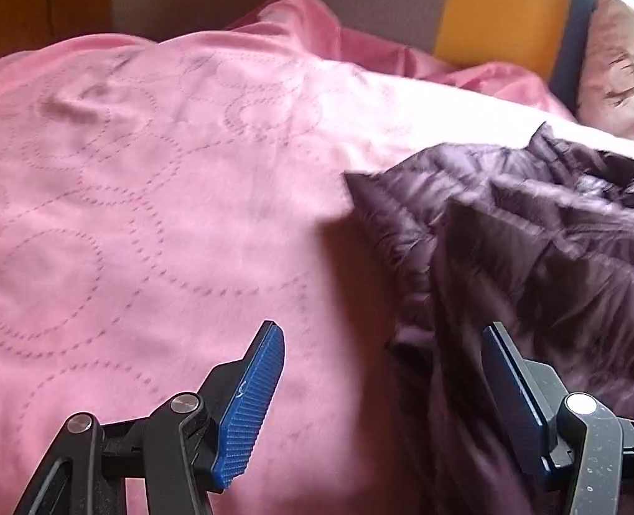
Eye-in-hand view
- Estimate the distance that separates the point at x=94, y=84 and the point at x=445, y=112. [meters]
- Best guess: 0.449 meters.
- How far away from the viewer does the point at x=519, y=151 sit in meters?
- About 0.319 meters from the camera.
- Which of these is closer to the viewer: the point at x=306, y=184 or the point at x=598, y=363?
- the point at x=598, y=363
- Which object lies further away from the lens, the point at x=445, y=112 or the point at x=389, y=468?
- The point at x=445, y=112 is further away.
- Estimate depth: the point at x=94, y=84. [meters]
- The point at x=94, y=84 sits about 0.397 meters away.
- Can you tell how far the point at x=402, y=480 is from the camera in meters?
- It's roughly 0.165 meters from the lens.
